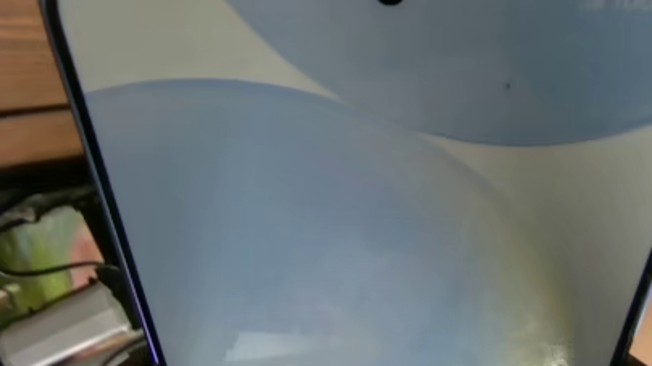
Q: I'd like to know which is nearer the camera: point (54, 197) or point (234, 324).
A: point (234, 324)
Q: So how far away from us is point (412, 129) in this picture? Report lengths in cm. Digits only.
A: 6.1
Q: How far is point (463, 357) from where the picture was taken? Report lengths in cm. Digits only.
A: 7.8
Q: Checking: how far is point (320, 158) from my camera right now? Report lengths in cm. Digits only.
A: 6.5
